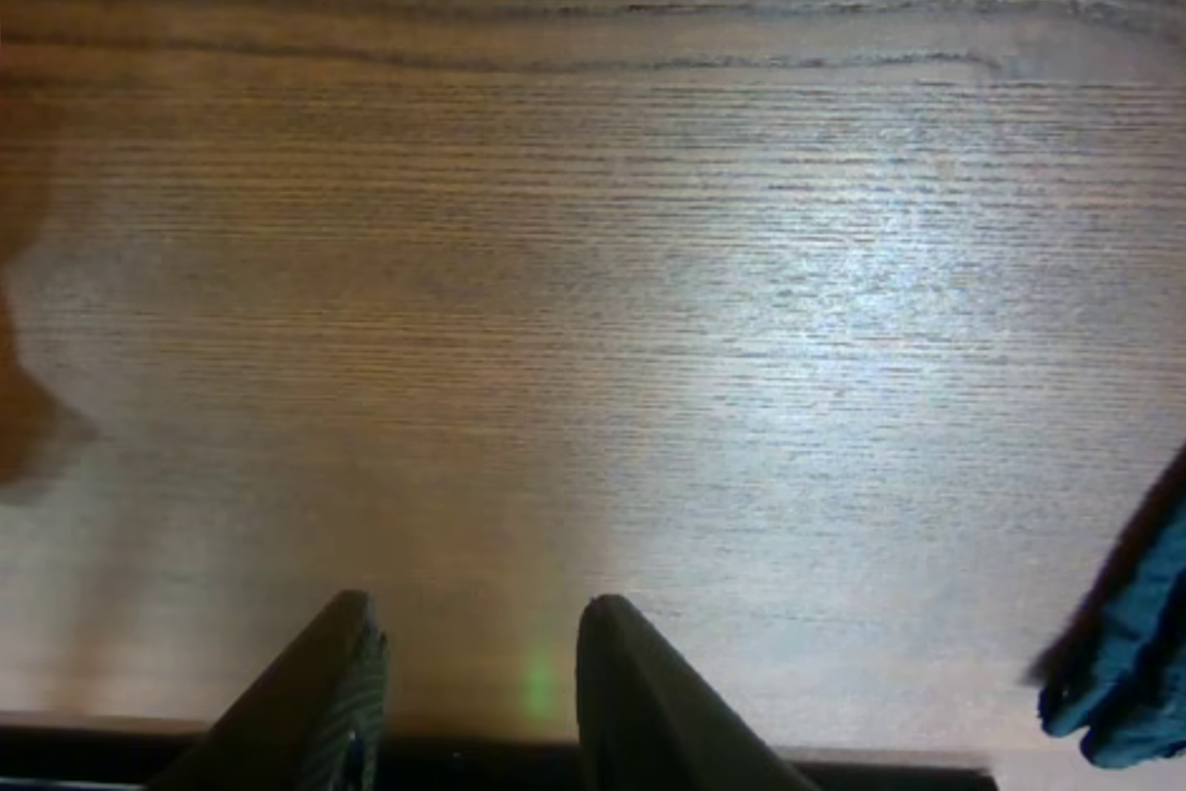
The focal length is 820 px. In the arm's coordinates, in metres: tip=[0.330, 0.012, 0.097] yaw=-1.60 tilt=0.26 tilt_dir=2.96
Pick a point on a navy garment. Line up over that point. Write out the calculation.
Navy garment: pixel (1169, 686)
Where the gripper would land: (498, 184)
Error right in the image ≈ 0.214 m
Error up in the image ≈ -0.159 m
Image right, in the arm's axes = (cos(yaw), sin(yaw)) = (cos(-1.60), sin(-1.60)) = (-0.029, -1.000)
Image up, in the arm's axes = (-sin(yaw), cos(yaw)) = (1.000, -0.029)
Move = error right × image right + error up × image up = 0.214 × (-0.029, -1.000) + (-0.159) × (1.000, -0.029) = (-0.165, -0.209) m
New position = tip + move = (0.330, 0.012) + (-0.165, -0.209) = (0.165, -0.197) m
Distance to move = √((-0.165)² + (-0.209)²) = 0.266 m
Lined up already (within 0.02 m)? 0.266 ≥ 0.02, so no
